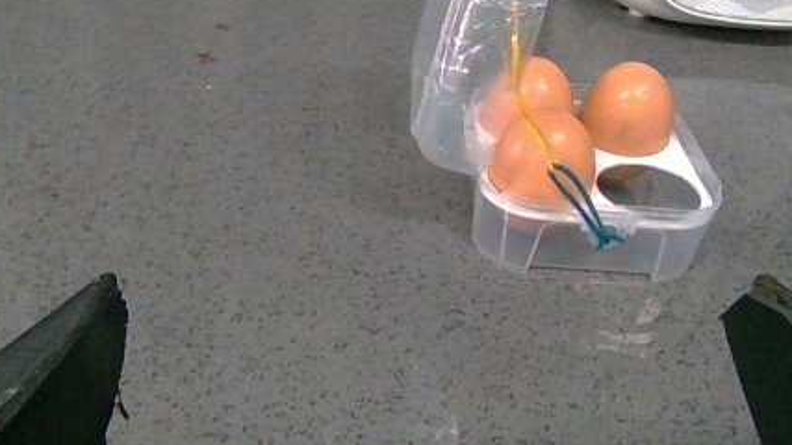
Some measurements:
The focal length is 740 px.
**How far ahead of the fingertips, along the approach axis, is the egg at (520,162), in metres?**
Roughly 0.174 m.

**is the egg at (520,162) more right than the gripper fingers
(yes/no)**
yes

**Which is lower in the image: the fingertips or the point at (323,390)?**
The point at (323,390).

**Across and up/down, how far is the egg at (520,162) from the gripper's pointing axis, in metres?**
Right by 0.055 m, then down by 0.083 m.

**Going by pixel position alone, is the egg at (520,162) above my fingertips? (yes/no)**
Yes.

